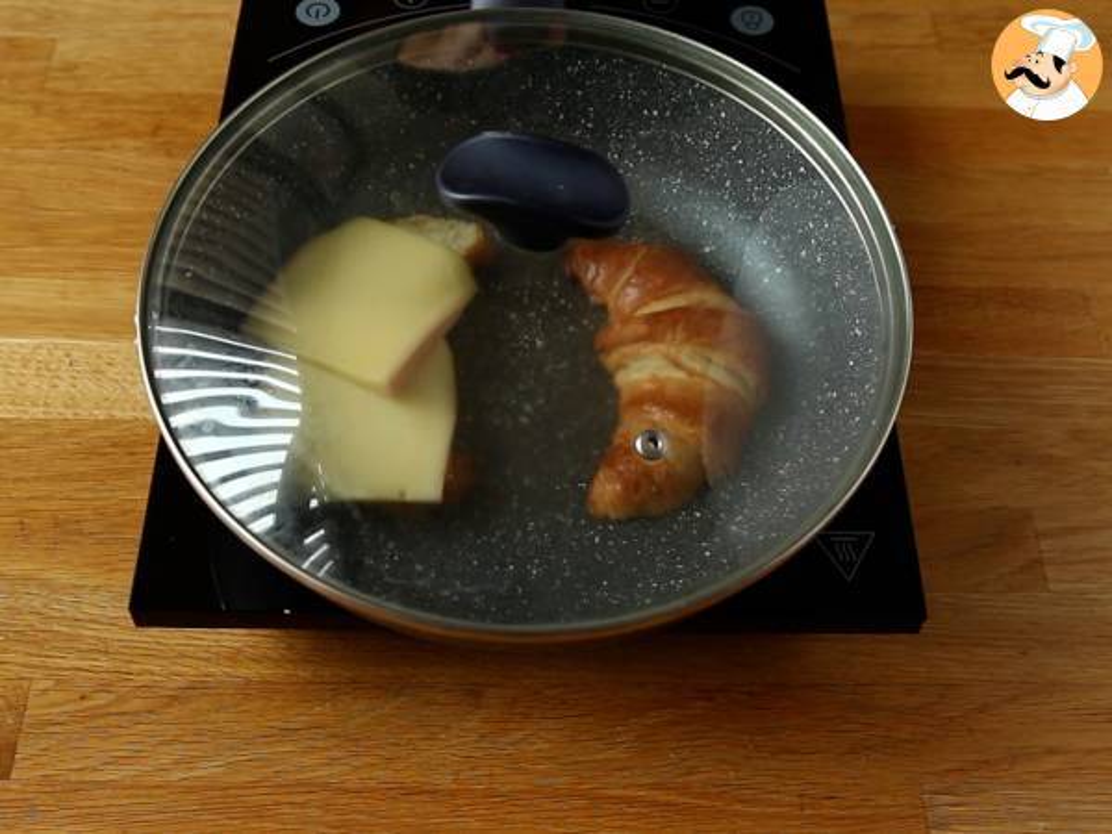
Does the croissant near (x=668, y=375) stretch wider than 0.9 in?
yes
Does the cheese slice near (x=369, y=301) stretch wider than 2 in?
yes
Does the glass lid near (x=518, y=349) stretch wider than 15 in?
no
